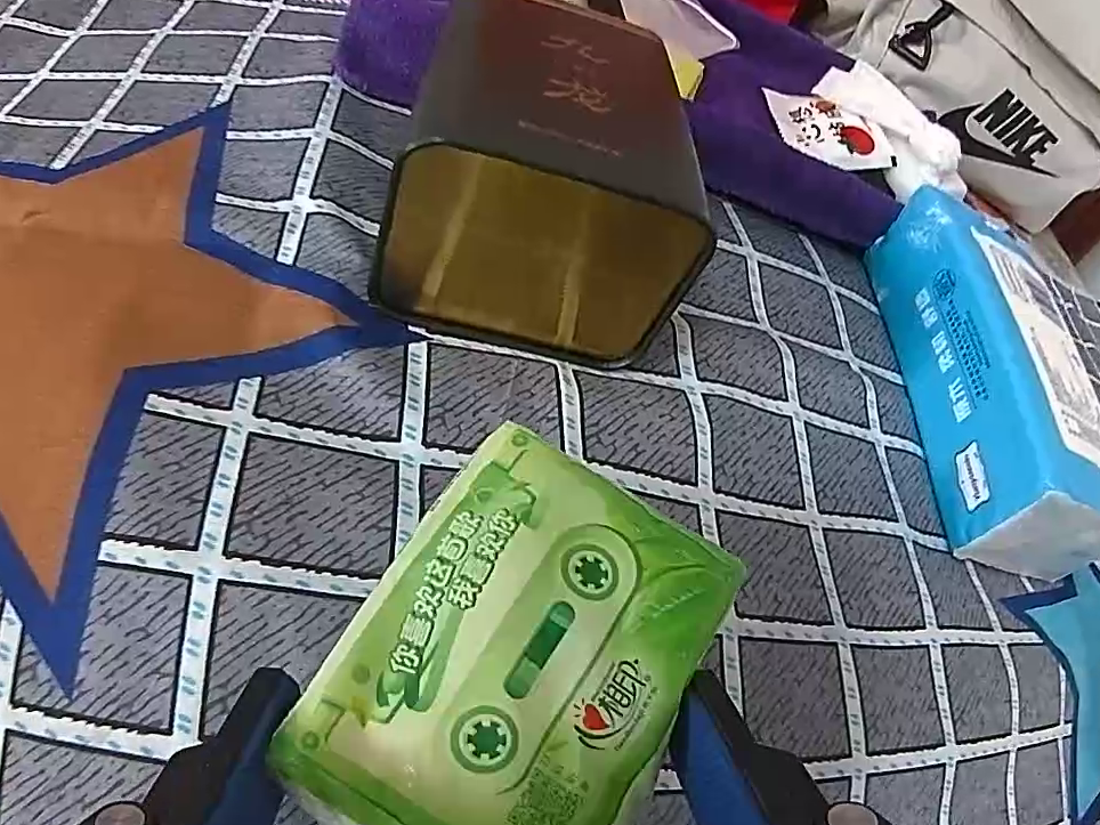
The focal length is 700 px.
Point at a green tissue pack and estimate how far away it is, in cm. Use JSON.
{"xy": [479, 733], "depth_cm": 10.1}
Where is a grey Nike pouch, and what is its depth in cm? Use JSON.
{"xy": [910, 6], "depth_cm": 33.5}
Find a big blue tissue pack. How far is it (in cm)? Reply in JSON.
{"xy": [1024, 469], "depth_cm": 18.5}
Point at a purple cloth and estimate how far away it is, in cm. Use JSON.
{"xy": [396, 16], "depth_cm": 21.3}
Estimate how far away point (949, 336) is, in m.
0.228
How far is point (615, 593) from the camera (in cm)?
11.3
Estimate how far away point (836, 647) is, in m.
0.183
